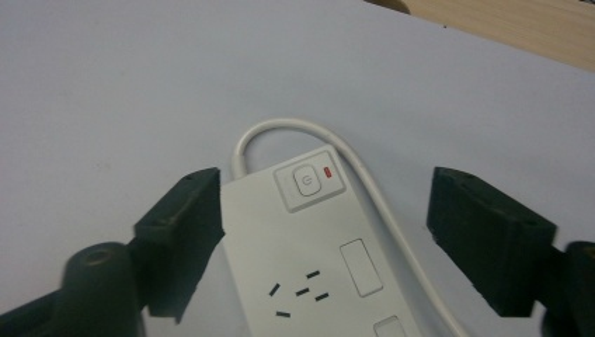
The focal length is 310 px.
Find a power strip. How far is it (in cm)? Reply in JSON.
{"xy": [319, 289], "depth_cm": 16.8}
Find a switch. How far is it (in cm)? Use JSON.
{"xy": [305, 173], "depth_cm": 18.7}
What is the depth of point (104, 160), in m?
0.227
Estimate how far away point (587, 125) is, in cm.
21.3
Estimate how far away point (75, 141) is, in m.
0.234
